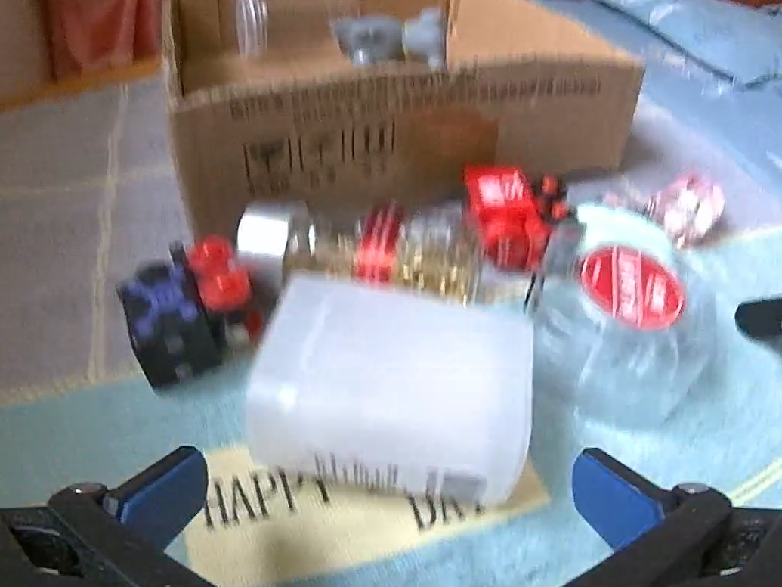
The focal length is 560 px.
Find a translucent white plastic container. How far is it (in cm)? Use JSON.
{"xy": [373, 386], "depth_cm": 15.8}
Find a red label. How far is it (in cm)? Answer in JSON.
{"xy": [629, 284], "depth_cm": 19.7}
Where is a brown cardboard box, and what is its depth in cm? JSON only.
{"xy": [533, 92], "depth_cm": 25.4}
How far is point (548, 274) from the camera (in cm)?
19.9
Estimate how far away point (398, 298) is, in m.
0.182
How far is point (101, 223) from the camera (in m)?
0.265
